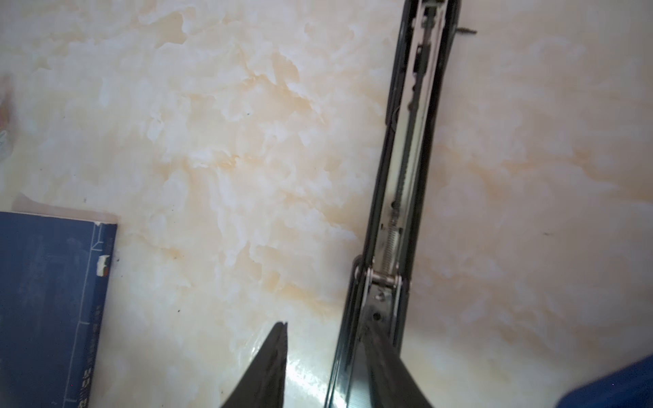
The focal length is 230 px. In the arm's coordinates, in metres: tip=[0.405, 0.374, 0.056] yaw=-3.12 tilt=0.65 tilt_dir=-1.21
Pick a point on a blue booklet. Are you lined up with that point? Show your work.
Blue booklet: pixel (55, 252)
Where the gripper would land if it went straight down: (339, 306)
Offset right in the image: about -0.217 m
Offset up in the image: about 0.027 m
Image right, in the arm's axes = (cos(yaw), sin(yaw)) = (cos(-3.12), sin(-3.12)) = (-1.000, -0.022)
Image up, in the arm's axes = (-sin(yaw), cos(yaw)) = (0.022, -1.000)
Move = offset right * image right + offset up * image up = -0.217 * (-1.000, -0.022) + 0.027 * (0.022, -1.000) = (0.218, -0.022) m
New position = tip + move = (0.405, 0.374) + (0.218, -0.022) = (0.623, 0.352) m
Length of the move = sqrt(0.218^2 + (-0.022)^2) = 0.219 m
Lined up (within 0.02 m)? 0.219 >= 0.02, so no
